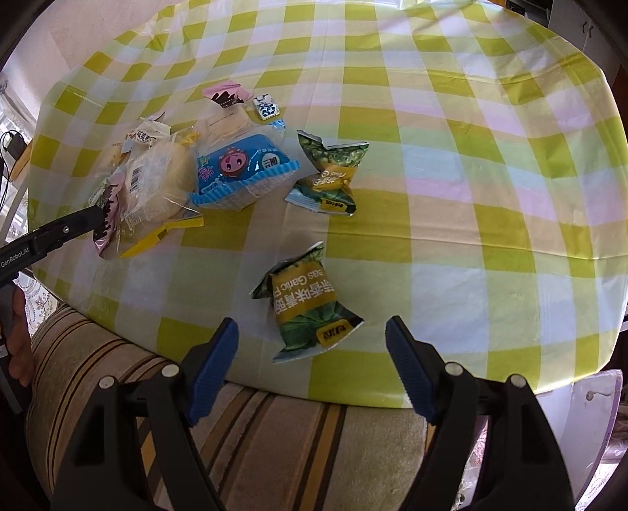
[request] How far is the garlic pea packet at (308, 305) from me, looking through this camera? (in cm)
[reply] 12.7
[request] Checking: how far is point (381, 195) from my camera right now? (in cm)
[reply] 16.9
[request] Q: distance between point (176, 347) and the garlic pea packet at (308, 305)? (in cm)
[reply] 10.1
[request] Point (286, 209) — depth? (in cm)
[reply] 17.2
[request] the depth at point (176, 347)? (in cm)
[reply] 14.1
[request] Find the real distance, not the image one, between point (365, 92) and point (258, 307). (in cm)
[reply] 24.5
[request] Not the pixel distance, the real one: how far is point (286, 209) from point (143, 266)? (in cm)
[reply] 13.1
